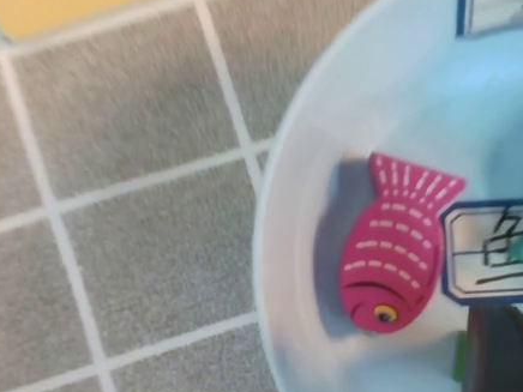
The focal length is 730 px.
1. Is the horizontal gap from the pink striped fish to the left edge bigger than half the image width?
yes
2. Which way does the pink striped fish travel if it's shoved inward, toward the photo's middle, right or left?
left
